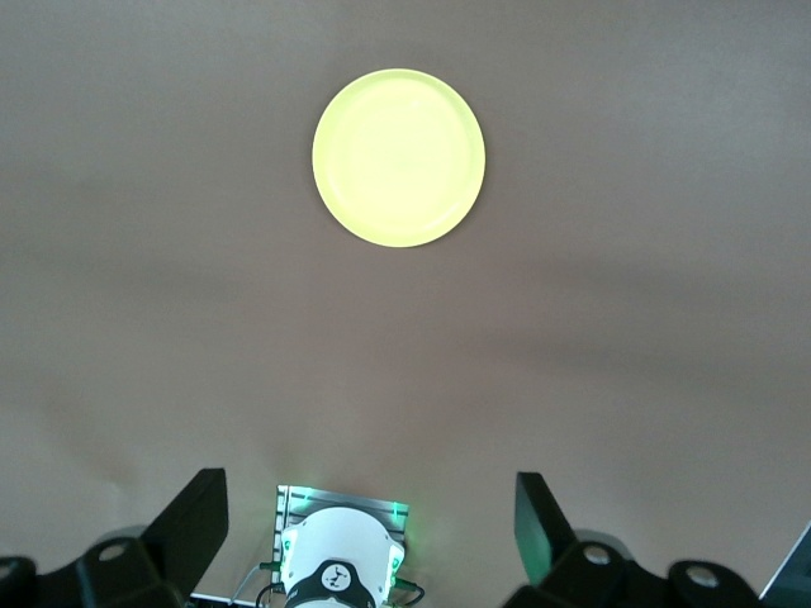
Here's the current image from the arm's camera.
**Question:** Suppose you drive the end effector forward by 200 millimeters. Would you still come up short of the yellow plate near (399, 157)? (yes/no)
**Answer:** yes

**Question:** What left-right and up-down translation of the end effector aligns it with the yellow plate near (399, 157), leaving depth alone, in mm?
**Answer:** right: 5 millimeters / up: 178 millimeters

